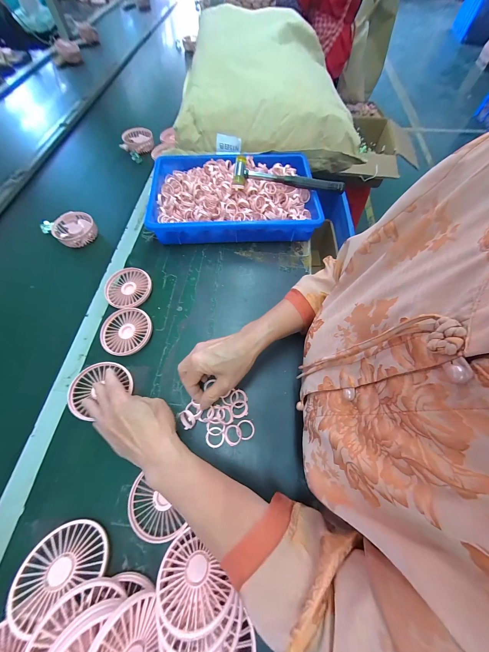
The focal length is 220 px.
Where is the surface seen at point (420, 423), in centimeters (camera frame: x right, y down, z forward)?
(11.7, 6.4, 14.3)

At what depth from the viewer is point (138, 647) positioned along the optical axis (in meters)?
0.216

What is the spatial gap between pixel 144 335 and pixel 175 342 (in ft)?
0.176

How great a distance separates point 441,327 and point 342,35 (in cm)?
190.0

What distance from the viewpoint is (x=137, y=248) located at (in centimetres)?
48.1

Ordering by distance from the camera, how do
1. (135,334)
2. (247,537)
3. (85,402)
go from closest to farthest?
(247,537) < (85,402) < (135,334)

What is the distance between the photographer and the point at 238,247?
0.488m

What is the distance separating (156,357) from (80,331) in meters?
0.162

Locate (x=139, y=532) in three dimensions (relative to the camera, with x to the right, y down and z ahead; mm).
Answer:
(-131, 260, 273)

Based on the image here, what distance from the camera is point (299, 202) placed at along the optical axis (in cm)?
47.8

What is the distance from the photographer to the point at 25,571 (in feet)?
0.784

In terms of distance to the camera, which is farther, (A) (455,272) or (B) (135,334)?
(B) (135,334)

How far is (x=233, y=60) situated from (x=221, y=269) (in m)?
0.515

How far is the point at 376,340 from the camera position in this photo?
17.7cm

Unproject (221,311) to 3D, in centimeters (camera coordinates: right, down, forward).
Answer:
(-4.5, -2.7, 42.1)

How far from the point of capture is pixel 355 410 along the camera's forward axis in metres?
0.197

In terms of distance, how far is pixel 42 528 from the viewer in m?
0.279

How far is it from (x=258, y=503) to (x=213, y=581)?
0.097m

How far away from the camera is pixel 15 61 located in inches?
37.18

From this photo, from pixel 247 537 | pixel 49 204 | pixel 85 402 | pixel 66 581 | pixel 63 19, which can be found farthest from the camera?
pixel 63 19

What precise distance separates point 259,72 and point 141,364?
2.335 ft

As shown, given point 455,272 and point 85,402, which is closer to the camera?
point 455,272

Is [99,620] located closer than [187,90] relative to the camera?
Yes
